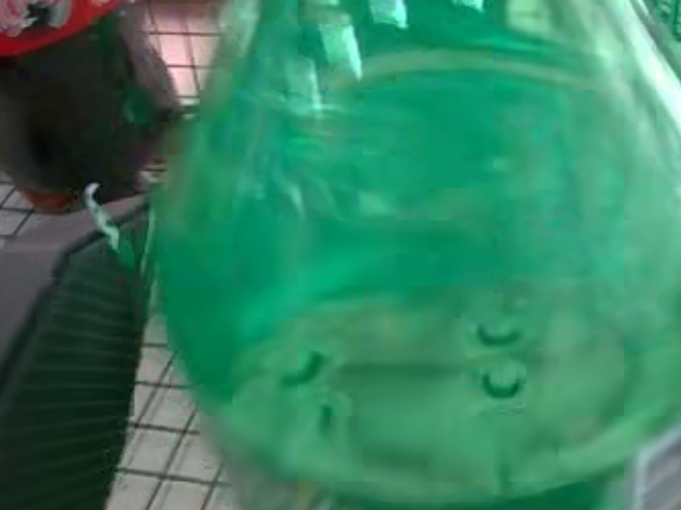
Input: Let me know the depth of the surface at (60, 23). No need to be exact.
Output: 24 cm
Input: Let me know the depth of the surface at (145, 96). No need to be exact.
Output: 28 cm
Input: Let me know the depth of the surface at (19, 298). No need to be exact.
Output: 7 cm
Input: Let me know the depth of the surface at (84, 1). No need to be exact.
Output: 24 cm
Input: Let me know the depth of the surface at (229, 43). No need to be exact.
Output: 7 cm
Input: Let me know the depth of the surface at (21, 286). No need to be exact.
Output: 7 cm
